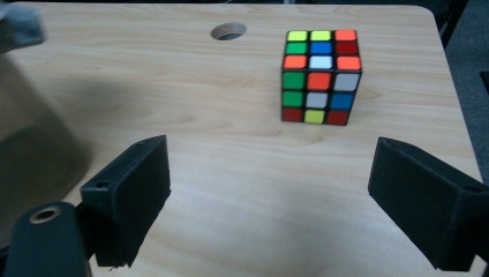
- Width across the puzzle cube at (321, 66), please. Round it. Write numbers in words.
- five centimetres
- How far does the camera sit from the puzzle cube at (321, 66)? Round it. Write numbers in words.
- eighteen centimetres
